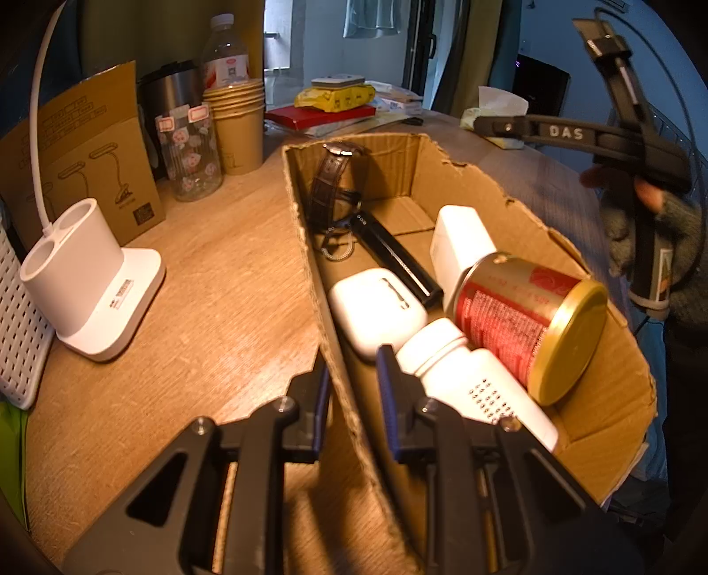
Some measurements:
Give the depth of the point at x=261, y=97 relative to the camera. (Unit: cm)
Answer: 24.2 cm.
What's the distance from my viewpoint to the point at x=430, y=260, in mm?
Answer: 193 mm.
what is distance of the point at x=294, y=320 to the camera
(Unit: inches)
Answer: 6.3 in.
